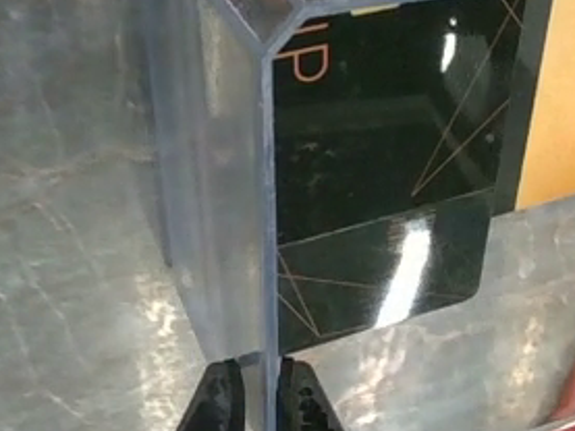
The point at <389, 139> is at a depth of 15 centimetres.
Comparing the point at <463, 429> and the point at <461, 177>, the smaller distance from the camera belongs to the point at <461, 177>.
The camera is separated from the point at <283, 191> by 15 centimetres.
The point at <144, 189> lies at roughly 18 centimetres from the camera.
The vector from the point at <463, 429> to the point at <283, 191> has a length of 15 centimetres.
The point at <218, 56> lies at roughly 13 centimetres from the camera.
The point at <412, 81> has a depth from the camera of 15 centimetres.
